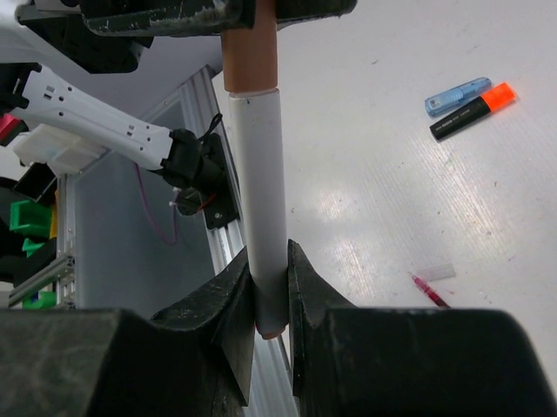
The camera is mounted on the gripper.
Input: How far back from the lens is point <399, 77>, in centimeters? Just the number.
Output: 53.6
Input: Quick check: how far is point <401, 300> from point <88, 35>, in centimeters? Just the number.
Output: 43.0
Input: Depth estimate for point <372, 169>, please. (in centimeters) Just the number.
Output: 51.7
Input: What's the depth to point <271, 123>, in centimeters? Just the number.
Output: 8.4
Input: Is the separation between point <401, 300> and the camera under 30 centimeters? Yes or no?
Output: no
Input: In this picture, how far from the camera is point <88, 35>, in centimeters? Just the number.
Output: 21.0
